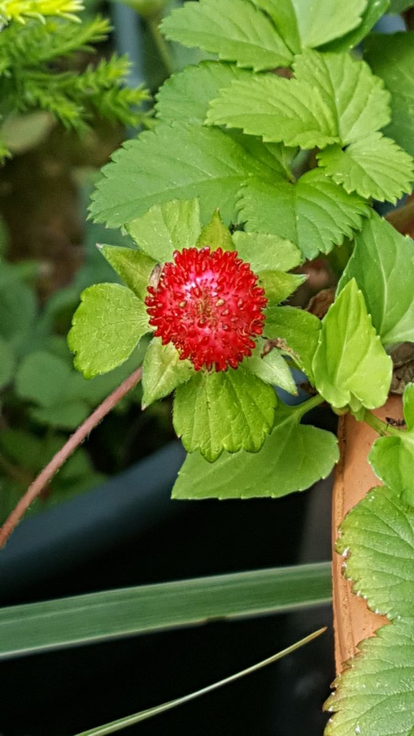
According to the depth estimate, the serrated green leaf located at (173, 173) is 14.6 cm from the camera.
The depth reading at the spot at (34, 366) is 19.5 cm.
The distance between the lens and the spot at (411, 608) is 13.2 cm.
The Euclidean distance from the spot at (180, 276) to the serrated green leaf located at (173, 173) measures 2.1 cm.
